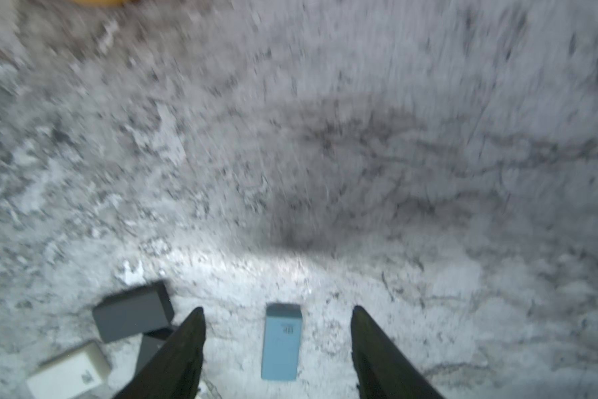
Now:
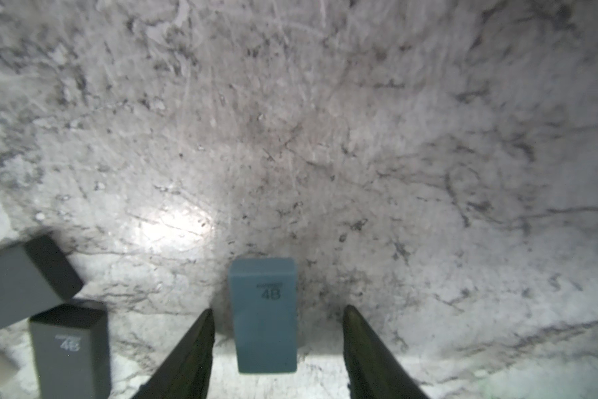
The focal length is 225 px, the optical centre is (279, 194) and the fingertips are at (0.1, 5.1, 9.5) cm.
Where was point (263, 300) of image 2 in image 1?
[283, 333]
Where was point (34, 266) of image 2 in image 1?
[159, 301]
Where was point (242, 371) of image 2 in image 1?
[262, 378]
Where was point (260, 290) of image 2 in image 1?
[282, 327]
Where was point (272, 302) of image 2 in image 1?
[288, 335]
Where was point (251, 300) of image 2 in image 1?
[276, 333]
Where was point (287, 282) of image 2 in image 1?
[297, 324]
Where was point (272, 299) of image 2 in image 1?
[288, 333]
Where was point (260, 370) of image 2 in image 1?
[273, 378]
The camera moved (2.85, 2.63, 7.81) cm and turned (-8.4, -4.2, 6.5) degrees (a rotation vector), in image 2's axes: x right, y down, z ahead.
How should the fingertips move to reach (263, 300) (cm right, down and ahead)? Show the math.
In image 1: (283, 333)
Lens distortion: small
Corrected for the turn = (283, 333) rotated by (8.4, 4.2, -6.5) degrees = (312, 290)
Shift in x = 312 − 263 = 49 px
Pixels from centre = 312 − 279 = 33 px
Depth = (focal length × move right − pixels from centre × move ahead) / shift = (225 × 2.85 − 33 × 7.81) / 49 = (641.25 − 257.73) / 49 = 383.52 / 49 = 7.8 cm
Right of the camera ≈ -0.6 cm
Down from the camera ≈ 3.4 cm
Offset = (right, down, depth) − fingertips = (-0.6, 3.4, 7.8) − (0.1, 5.1, 9.5) = (-0.7, -1.7, -1.7) cm
Would closing now pinch that exact spot? no
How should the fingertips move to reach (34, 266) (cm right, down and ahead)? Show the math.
In image 1: (159, 301)
Lens distortion: small
Corrected for the turn = (159, 301) rotated by (8.4, 4.2, -6.5) degrees = (195, 271)
Shift in x = 195 − 34 = 161 px
Pixels from centre = 195 − 279 = -84 px
Depth = (focal length × move right − pixels from centre × move ahead) / shift = (225 × 2.85 − (-84) × 7.81) / 161 = (641.25 − (-656.04)) / 161 = 1297.29 / 161 = 8.1 cm
Right of the camera ≈ -8.8 cm
Down from the camera ≈ 2.4 cm
Offset = (right, down, depth) − fingertips = (-8.8, 2.4, 8.1) − (0.1, 5.1, 9.5) = (-8.9, -2.7, -1.4) cm
Would closing now pinch that exact spot? no
